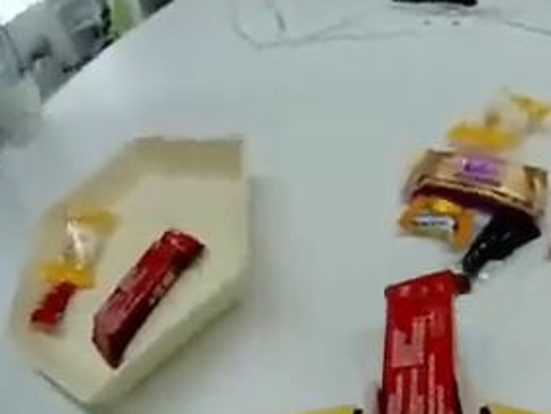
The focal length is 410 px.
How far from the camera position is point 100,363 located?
0.218 m

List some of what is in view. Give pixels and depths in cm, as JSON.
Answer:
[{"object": "yellow packet", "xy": [75, 248], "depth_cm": 29.5}, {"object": "red bar", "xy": [148, 295], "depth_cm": 23.0}, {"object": "red snack packet", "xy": [422, 348], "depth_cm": 12.0}, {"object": "cream hexagonal container", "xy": [210, 150], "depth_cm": 27.5}]

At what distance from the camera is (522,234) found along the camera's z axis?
17.0 centimetres

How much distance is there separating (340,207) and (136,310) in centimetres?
13.2

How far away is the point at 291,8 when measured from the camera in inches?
21.23

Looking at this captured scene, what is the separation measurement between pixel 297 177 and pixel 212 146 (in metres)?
0.061

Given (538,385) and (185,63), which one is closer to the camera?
(538,385)

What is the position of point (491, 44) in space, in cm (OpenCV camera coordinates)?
(17.5, -14.4, 30.1)

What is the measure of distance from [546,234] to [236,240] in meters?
0.168

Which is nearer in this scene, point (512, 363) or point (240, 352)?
point (512, 363)

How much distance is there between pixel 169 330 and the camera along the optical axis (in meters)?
0.195

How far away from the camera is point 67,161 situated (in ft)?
1.519

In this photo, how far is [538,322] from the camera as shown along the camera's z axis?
14.0 centimetres

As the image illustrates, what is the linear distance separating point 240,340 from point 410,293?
94mm

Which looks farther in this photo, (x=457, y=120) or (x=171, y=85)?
(x=171, y=85)

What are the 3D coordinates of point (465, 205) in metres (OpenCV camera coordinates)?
(0.094, -0.001, 0.191)

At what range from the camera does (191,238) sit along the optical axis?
251 mm

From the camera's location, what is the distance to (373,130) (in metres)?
0.269
